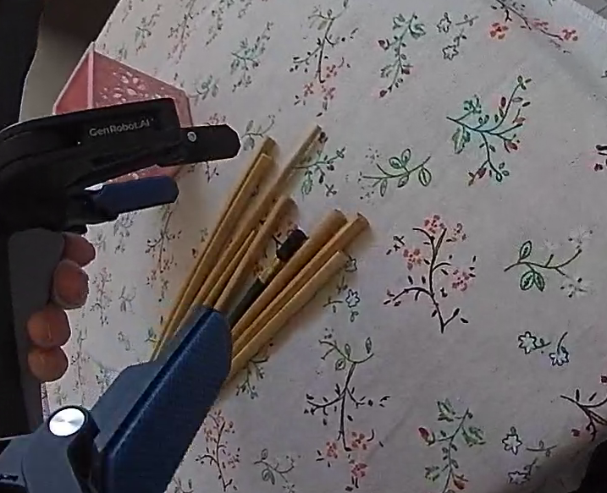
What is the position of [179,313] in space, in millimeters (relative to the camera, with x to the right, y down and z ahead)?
(-95, 51, 383)

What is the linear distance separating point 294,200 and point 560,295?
0.565 feet

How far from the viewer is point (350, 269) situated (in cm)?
28.4

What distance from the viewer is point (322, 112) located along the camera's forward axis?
0.318 metres

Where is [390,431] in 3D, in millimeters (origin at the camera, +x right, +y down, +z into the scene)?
(39, 95, 251)

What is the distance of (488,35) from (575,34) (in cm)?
5.1

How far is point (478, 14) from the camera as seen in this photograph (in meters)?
0.248

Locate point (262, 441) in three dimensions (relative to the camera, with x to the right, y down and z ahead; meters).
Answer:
(-0.031, 0.122, 0.313)

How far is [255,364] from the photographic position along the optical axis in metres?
0.327

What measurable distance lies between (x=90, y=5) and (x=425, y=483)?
3.657 feet

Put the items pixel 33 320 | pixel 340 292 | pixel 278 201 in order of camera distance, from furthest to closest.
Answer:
1. pixel 278 201
2. pixel 340 292
3. pixel 33 320

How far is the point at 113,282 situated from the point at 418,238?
331mm

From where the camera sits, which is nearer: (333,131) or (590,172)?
(590,172)

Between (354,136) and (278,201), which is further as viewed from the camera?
(278,201)

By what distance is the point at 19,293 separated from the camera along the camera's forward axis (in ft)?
0.695

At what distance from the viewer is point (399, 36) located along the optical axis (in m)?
0.284

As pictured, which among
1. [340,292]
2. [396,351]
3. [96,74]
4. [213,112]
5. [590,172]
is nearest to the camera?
[590,172]

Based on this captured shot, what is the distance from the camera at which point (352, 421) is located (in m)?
0.268

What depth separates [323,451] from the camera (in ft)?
0.913

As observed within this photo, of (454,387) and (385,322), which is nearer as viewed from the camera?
(454,387)

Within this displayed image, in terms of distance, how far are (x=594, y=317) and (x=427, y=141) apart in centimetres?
12.4

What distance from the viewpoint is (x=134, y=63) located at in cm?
53.3

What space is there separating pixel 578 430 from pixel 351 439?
0.392 feet
